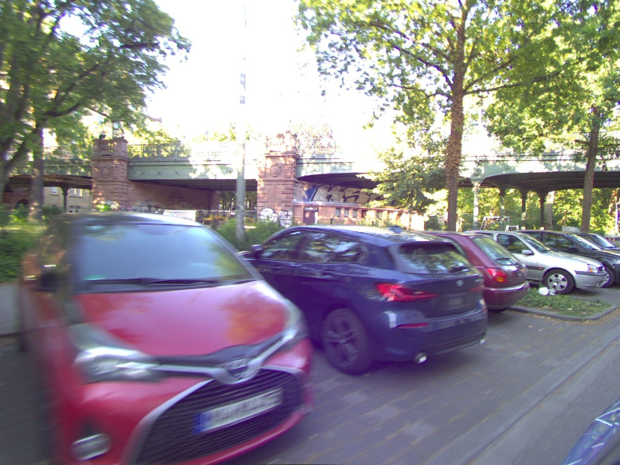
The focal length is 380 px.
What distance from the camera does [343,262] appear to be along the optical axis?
407 centimetres

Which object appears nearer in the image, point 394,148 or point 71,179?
point 394,148

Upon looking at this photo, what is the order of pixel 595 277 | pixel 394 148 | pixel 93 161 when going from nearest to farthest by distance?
pixel 595 277, pixel 394 148, pixel 93 161

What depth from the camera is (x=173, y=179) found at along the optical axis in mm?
35461

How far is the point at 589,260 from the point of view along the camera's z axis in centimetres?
895

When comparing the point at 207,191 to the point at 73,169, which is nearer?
the point at 73,169

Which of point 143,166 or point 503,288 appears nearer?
point 503,288

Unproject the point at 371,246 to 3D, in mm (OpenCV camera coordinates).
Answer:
(613, 137, 3909)

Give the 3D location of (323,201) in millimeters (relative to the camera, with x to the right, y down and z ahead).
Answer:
(930, -2141, 27742)

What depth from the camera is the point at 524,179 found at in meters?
32.3

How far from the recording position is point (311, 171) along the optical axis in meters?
29.2

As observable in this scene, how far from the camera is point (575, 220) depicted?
138ft

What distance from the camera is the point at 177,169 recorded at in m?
31.6

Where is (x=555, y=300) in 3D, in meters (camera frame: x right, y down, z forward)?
(4.57, 1.21, 7.35)

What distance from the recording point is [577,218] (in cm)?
4181

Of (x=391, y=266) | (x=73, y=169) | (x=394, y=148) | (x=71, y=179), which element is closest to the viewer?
(x=391, y=266)

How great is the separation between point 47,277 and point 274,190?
26.2m

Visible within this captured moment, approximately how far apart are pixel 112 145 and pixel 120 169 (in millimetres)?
2150

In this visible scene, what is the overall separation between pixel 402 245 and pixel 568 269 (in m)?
7.25

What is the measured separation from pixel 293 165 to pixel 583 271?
21.5 meters

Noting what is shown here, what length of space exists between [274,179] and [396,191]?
40.5ft

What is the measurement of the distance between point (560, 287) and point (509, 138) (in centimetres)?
879

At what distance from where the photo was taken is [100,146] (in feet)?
105
